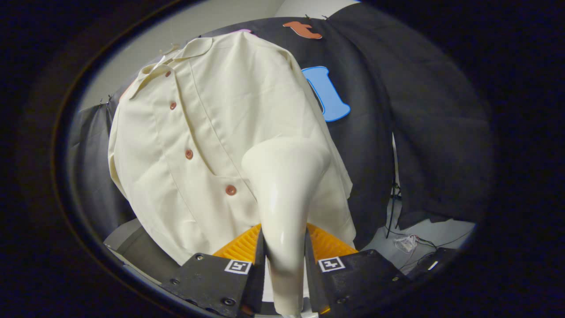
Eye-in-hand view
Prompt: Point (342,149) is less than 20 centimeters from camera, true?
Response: no

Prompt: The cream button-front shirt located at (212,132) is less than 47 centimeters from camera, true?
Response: yes

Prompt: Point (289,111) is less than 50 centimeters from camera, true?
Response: yes

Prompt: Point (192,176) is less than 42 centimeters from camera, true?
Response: yes

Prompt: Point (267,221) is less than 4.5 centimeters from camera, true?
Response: no

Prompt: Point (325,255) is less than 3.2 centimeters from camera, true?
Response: no

